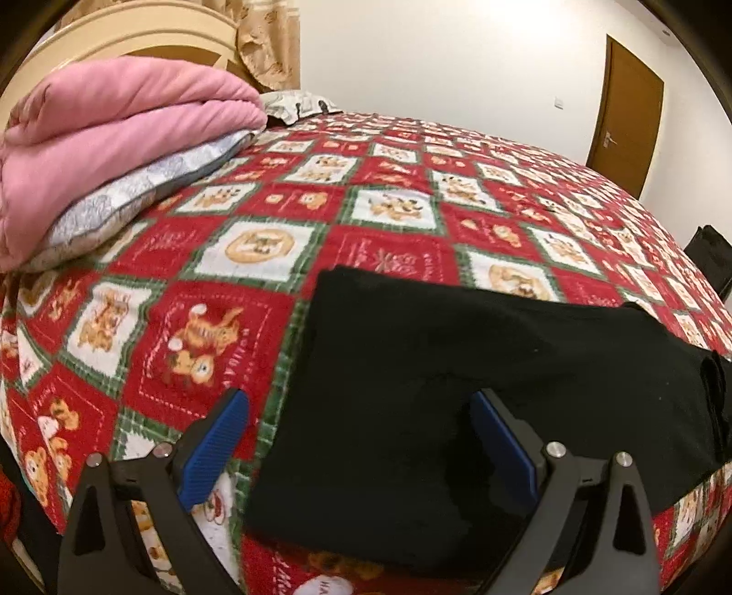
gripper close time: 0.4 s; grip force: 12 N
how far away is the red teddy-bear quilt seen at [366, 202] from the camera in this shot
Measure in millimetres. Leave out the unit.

256

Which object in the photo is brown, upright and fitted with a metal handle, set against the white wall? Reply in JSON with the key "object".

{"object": "door"}

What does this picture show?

A gripper is poised over a dark piece of cloth on a large bed in a bedroom, with folded bedding stacked near the headboard.

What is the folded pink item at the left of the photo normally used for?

Keeping warm in bed

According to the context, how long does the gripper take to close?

0.4 s

